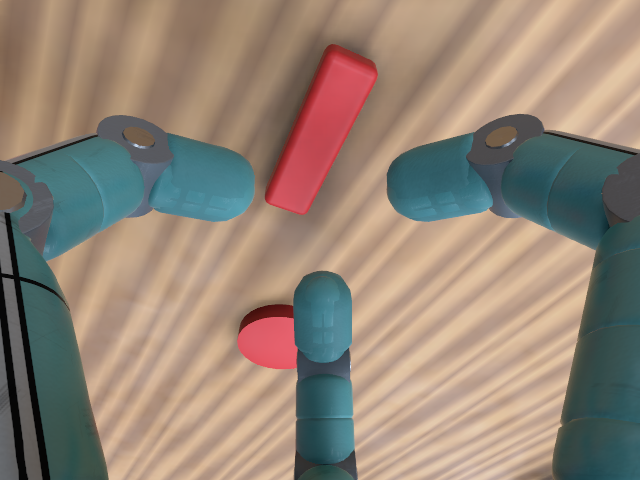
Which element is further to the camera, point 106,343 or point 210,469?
point 210,469

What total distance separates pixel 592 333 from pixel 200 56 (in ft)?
0.442

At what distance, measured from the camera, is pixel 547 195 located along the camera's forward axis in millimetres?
83

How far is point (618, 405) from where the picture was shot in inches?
2.02

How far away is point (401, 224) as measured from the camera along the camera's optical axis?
193 millimetres

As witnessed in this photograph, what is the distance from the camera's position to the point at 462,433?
313 mm

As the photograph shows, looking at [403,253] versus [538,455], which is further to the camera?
[538,455]

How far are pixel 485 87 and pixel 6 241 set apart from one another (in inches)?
5.67

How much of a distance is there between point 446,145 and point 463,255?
0.112 metres

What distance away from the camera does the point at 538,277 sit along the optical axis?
8.42 inches

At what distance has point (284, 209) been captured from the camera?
0.175 m

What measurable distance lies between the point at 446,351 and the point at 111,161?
211 mm

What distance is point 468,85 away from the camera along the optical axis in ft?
0.504

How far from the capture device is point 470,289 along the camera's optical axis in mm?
219

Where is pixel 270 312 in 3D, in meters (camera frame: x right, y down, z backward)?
(-0.024, 0.035, -0.222)

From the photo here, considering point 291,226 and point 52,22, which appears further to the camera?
point 291,226

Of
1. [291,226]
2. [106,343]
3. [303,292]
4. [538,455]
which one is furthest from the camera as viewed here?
[538,455]

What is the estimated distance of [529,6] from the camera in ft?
0.452

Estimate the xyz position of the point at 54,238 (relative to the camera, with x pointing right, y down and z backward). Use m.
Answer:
(-0.045, 0.000, -0.077)

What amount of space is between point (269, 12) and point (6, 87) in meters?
0.093

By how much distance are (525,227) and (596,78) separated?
6.4 centimetres

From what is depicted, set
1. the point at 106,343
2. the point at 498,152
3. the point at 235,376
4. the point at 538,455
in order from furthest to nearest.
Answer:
the point at 538,455 > the point at 235,376 > the point at 106,343 > the point at 498,152

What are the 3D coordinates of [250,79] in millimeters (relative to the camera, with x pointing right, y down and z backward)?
(-23, -53, -152)
